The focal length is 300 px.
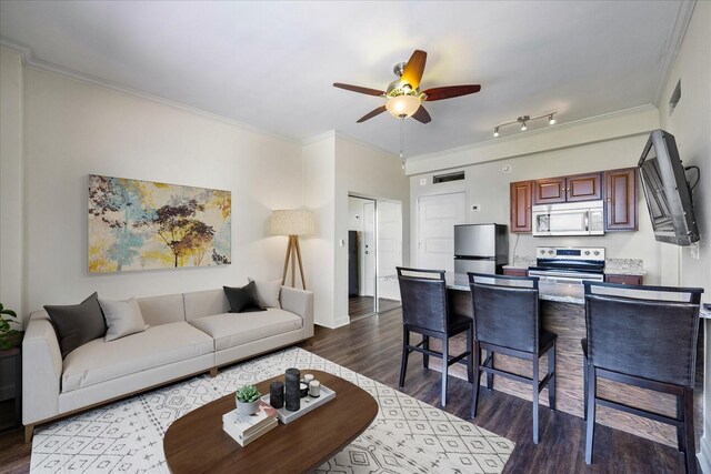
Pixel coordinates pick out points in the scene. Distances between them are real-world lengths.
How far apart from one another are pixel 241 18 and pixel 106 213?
233 cm

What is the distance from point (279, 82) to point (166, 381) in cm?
301

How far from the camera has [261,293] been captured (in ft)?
12.6

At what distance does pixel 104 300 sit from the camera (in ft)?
9.09

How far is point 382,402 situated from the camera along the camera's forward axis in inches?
97.2

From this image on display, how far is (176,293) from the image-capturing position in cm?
349

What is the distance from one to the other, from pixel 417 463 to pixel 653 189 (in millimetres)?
2643

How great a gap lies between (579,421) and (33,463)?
3572mm

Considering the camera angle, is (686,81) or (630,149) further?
(630,149)

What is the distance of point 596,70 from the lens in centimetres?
291

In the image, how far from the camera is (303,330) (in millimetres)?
3629

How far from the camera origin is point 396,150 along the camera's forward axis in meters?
5.51

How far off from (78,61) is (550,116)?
517cm

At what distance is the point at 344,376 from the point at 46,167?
11.2 ft

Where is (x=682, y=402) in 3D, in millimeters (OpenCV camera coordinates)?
(1738, 880, 1591)

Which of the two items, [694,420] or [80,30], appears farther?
[80,30]

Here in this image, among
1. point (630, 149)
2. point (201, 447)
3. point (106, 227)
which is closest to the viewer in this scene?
point (201, 447)

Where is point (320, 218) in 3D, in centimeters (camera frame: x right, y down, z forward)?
(-55, -30, 469)

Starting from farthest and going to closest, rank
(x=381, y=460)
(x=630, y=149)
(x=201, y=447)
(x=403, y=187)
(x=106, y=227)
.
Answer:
(x=403, y=187) > (x=630, y=149) > (x=106, y=227) > (x=381, y=460) > (x=201, y=447)

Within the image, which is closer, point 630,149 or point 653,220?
point 653,220

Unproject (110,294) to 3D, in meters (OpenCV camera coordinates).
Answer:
(-2.52, 0.59, 3.08)

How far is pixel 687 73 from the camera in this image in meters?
2.31

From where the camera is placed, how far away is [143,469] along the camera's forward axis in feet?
5.72
